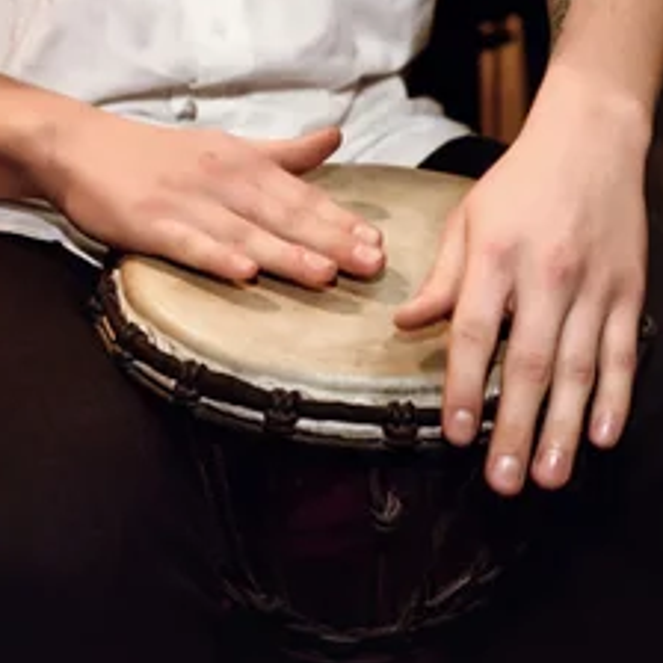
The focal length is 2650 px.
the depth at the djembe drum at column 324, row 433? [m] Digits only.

1.25

